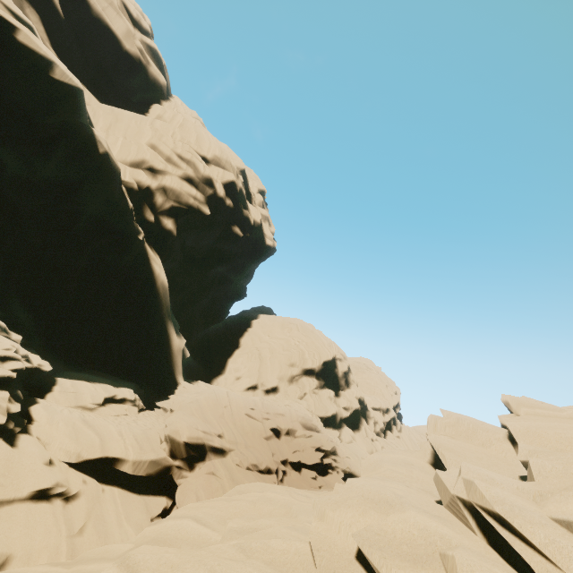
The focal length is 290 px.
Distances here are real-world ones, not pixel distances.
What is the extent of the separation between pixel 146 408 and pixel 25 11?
104 feet

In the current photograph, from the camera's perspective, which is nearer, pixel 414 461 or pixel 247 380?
pixel 414 461

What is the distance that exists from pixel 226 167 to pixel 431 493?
119 feet

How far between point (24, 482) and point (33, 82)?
674 inches

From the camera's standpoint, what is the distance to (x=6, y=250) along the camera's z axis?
48.6 ft

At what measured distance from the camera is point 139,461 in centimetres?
1100

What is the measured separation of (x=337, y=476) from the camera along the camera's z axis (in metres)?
20.0

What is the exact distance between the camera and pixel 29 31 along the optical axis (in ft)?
44.9

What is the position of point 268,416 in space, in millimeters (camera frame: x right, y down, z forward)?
(-1229, 8724, 19188)

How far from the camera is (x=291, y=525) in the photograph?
4.66m

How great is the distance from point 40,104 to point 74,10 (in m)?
24.5

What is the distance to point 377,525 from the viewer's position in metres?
3.12

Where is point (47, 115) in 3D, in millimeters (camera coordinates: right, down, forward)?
(-12356, -8846, 14781)

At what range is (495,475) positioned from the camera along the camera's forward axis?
3424 mm

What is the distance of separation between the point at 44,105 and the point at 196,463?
1903 centimetres

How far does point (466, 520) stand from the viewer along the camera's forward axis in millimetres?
3123

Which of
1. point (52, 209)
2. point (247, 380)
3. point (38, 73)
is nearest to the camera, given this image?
point (38, 73)

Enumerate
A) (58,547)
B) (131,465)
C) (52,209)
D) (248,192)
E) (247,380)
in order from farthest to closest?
(248,192) → (247,380) → (52,209) → (131,465) → (58,547)

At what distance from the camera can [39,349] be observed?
14336 millimetres

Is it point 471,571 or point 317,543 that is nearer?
point 471,571

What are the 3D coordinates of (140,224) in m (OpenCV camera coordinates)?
(-11.43, -4.86, 22.38)

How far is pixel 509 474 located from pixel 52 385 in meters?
16.2

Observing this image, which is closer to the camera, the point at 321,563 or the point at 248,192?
the point at 321,563
